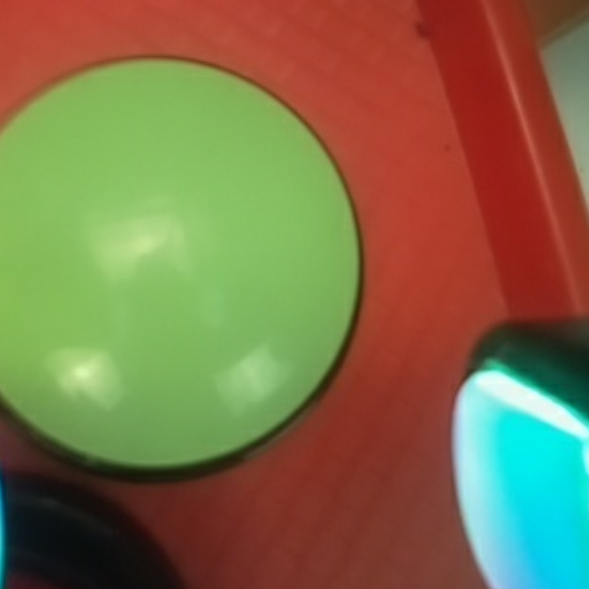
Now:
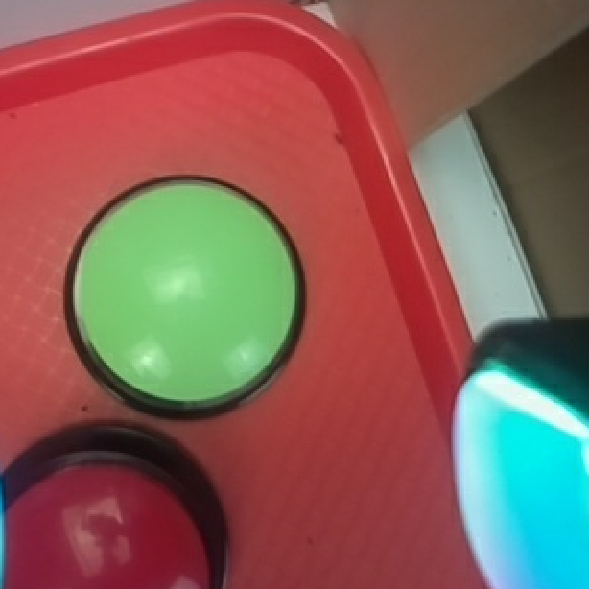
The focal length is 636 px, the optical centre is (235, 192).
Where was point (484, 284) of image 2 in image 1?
out of view
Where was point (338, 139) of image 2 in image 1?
[421, 30]
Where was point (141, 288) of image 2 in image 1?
[68, 246]
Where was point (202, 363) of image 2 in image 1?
[178, 398]
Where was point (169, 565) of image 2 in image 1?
out of view
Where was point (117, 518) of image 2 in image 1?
out of view
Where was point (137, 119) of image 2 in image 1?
out of view
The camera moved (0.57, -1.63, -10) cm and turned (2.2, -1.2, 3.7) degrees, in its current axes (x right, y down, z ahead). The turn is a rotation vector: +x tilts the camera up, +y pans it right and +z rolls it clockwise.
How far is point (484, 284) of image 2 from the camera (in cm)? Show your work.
Same point in image 1: out of view, so can't triangulate
Depth ≈ 26.1 cm
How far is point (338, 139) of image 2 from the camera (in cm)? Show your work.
Same point in image 1: (421, 30)
Lens distortion: small
Without the rotation = (421, 30) rotated by (-2.2, 1.2, -3.7) degrees = (424, 43)
Disparity in y = 43 − 139 = -96 px
Pixels from centre = 43 − 192 = -149 px
Depth = (focal length × move down − pixels from centre × move ahead) ÷ disparity = (636 × (-1.63) − (-149) × (-10)) ÷ (-96) = (-1036.68 − 1490) ÷ (-96) = -2526.68 ÷ (-96) = 26.3 cm
